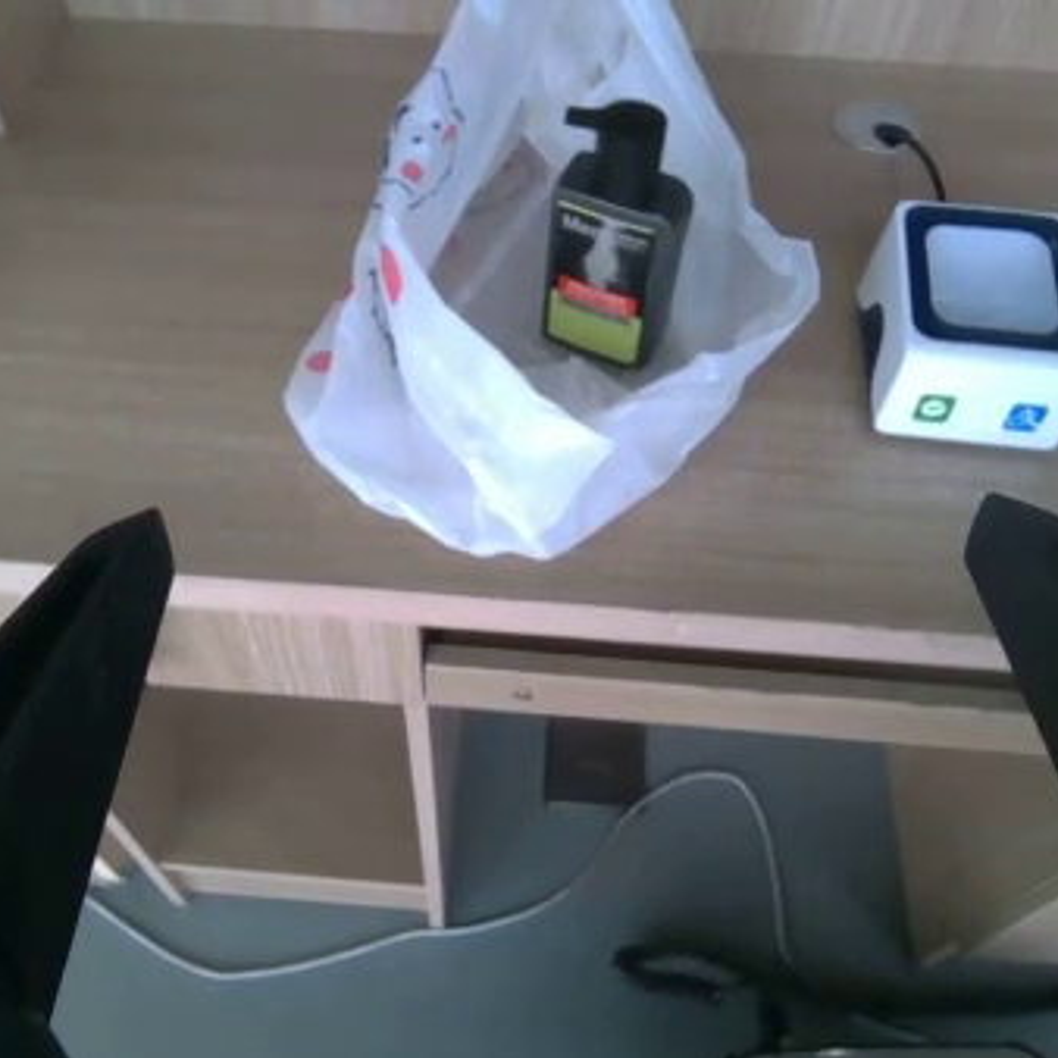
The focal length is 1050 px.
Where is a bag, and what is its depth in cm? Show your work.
Location: (474, 427)
Opposite edges: (384, 172), (739, 389)
Size in pixels = √((739 - 384)² + (389 - 172)²) = 416 px
Actual size ≈ 18.2 cm
Depth = focal length × actual size / size in pixels = 1050 × 18.2 / 416 = 45.9 cm
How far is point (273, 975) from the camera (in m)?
1.05
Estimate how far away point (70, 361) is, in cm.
55.1
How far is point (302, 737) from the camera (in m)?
1.07
